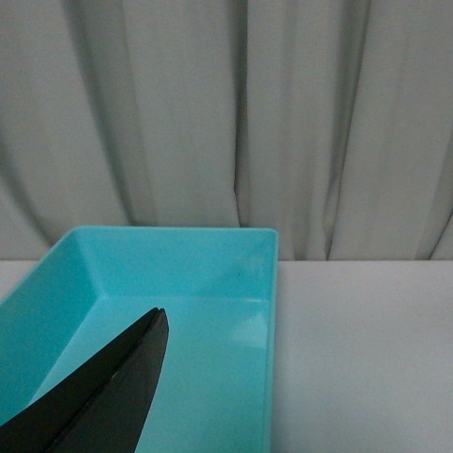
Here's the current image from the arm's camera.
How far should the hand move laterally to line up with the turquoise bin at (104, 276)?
22.7 centimetres left
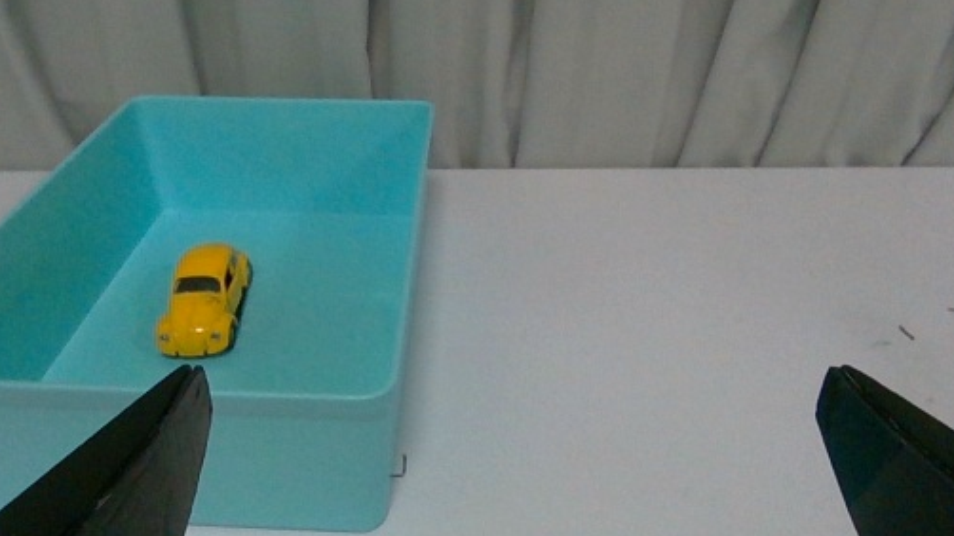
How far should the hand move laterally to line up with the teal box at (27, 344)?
24.4 centimetres left
